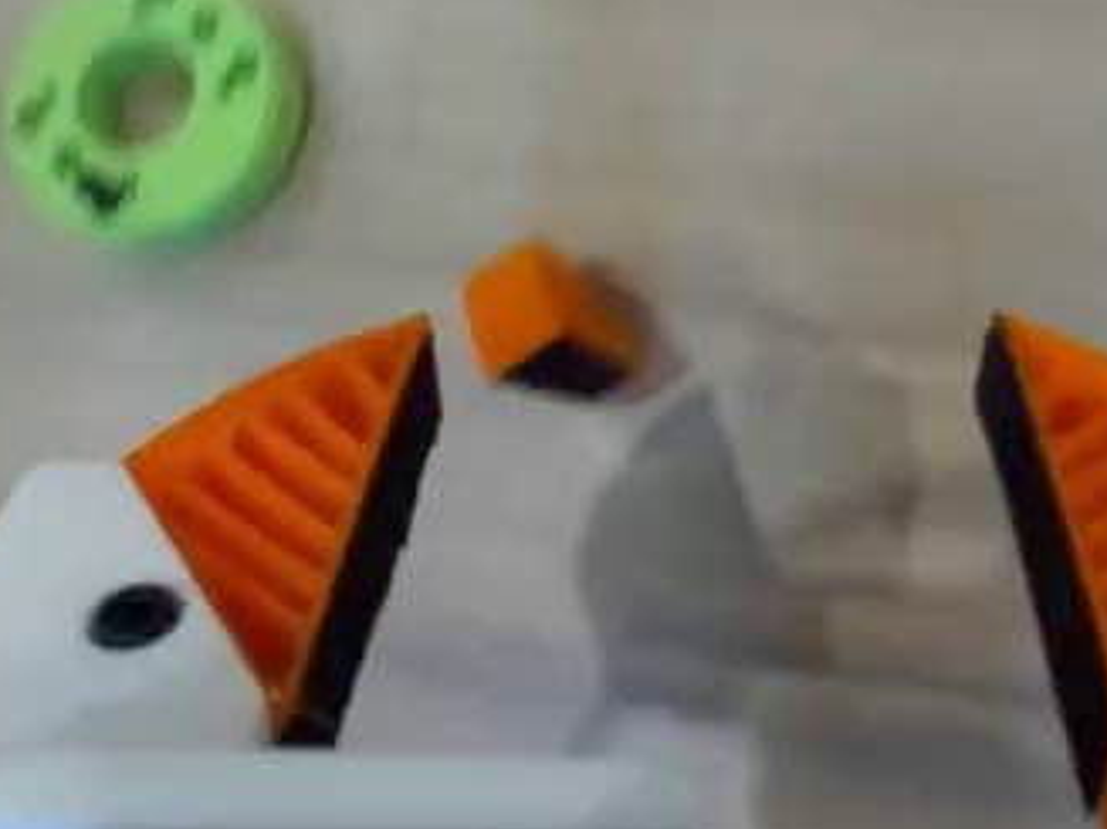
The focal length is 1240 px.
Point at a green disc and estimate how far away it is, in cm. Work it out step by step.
Position in the image: (143, 187)
Edge pixels: (5, 104), (302, 104)
Apparent size = 302 - 5 = 297 px
Physical size ~ 9.1 cm
Distance from the camera = focal length * physical size / apparent size = 1240 * 9.1 / 297 = 38.0 cm
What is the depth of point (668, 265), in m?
0.349
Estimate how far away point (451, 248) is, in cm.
36.0
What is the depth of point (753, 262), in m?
0.345
